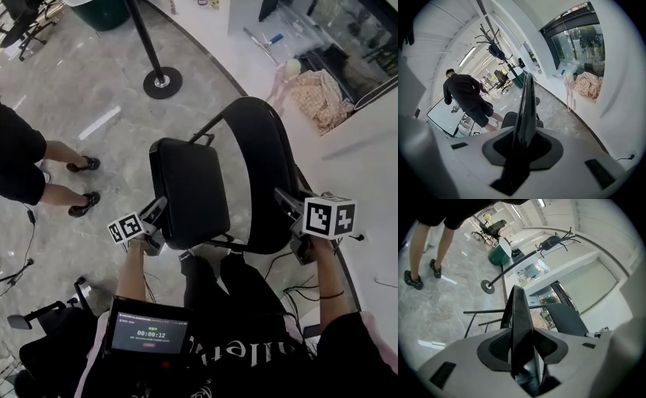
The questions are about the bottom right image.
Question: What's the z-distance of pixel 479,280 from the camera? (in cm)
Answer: Approx. 84.0 centimetres

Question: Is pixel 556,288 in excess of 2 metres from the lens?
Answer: No

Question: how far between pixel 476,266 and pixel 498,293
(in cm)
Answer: Approx. 72.2 centimetres

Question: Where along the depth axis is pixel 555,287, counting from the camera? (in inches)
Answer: Approx. 43.4 inches

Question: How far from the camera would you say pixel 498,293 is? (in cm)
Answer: Approx. 116.7 centimetres

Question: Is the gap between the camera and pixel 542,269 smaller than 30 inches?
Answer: No

